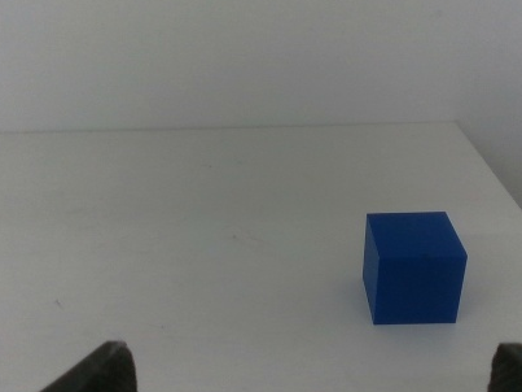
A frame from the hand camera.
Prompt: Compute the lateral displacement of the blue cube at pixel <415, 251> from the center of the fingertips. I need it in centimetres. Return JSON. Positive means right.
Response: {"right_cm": 6.9}

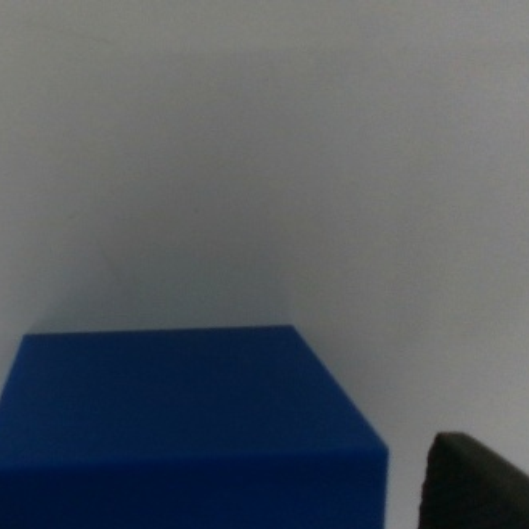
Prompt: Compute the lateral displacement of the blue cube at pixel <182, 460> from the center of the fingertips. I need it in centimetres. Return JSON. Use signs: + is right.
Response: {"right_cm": -0.4}

